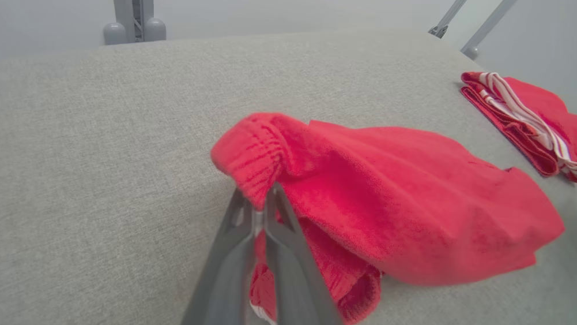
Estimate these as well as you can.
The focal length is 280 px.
<question>how far between the striped garment seen at (530, 115) and point (75, 206)
(Unit: centimeters) A rough figure will do.</question>
<answer>49 centimetres</answer>
<question>Give the depth of point (29, 27) relative to the camera. (Unit: centimeters) A rough figure will do.</question>
<answer>41 centimetres</answer>
<question>Nearer to camera: point (158, 191), or the striped garment seen at (530, 115)?</question>
<answer>Point (158, 191)</answer>
<question>camera to point (339, 73) distance pls
(Unit: centimeters) A rough figure will do.</question>
<answer>35 centimetres</answer>
